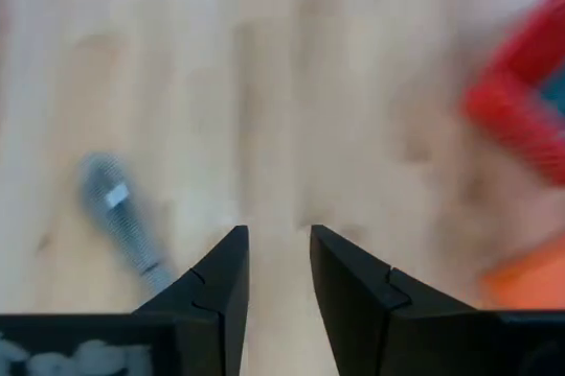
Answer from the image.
Q: How much lateral travel brings the tool tip in line with the red basket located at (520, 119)? Answer in inches. Count right as positive.
A: 5.6
Q: wrist cam says up or down from the gripper's centerline for the red basket?
A: up
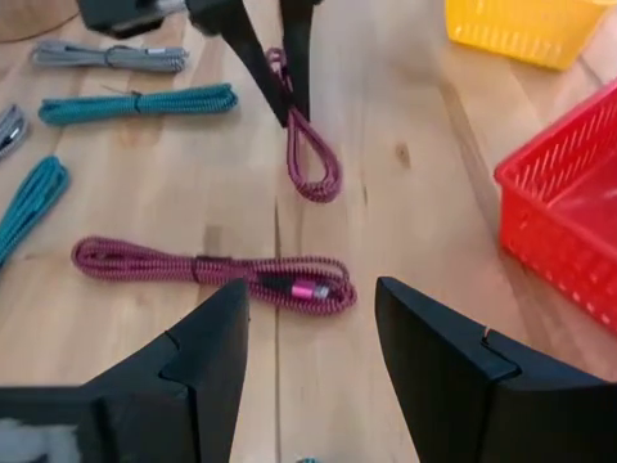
Q: How much lateral travel brings the tool tip in line with the red basket located at (597, 181)? Answer in inches. Positive means right.
A: 6.6
Q: wrist cam says up or down from the gripper's centerline for the yellow basket located at (536, 31)?
A: up
